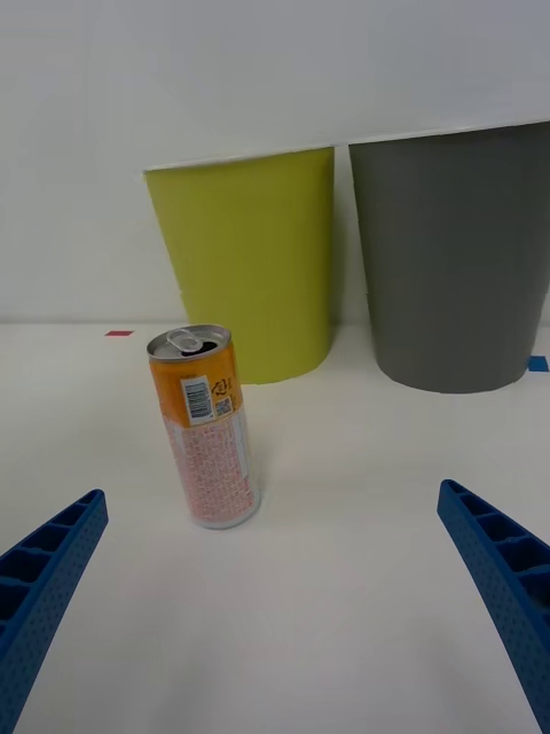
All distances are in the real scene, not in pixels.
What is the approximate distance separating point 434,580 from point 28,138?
732 millimetres

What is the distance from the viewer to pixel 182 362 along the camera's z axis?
0.250 meters

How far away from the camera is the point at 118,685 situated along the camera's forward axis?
223 mm

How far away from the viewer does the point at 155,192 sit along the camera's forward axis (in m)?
0.425

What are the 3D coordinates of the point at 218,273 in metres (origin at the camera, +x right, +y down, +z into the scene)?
(-0.051, -0.094, 0.439)

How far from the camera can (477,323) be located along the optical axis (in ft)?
1.275

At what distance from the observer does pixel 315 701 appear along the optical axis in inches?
8.14

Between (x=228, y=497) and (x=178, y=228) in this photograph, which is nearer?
(x=228, y=497)

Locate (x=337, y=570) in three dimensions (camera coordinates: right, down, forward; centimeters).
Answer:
(4.0, 12.0, 27.0)

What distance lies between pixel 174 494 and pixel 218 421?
0.110 metres

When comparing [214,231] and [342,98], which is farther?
[342,98]

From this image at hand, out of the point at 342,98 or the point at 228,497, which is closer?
the point at 228,497

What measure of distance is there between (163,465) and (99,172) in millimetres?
455

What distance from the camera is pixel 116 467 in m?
0.390

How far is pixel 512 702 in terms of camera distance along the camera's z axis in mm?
198

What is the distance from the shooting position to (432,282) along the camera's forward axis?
380 millimetres

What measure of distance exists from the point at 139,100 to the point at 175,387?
0.477m
